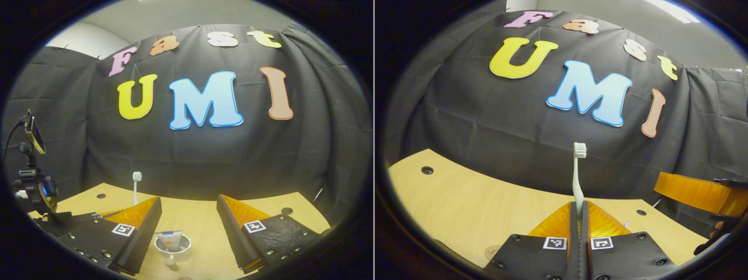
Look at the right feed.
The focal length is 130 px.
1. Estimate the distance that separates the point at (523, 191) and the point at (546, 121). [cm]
39.0 cm
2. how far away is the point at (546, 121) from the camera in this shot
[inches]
25.6 in
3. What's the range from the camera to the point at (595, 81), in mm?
657 mm
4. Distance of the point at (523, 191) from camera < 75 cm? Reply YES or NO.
YES
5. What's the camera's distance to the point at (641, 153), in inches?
27.8 in
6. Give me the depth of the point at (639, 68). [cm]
66.6 cm
